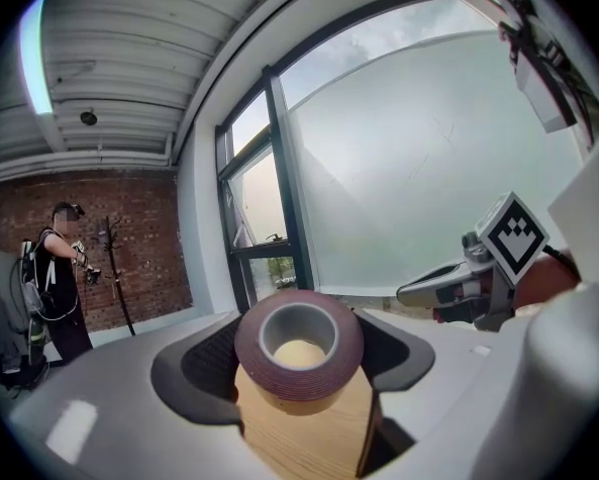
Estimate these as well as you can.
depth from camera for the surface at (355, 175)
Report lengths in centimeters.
70.6 centimeters

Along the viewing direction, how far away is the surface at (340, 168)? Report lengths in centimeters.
74.5 centimeters

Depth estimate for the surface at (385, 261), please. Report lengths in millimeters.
675 millimeters

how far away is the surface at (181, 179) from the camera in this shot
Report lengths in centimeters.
166.2 centimeters

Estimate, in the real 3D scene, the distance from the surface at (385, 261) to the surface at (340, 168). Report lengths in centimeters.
52.1 centimeters

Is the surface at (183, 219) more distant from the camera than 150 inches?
No

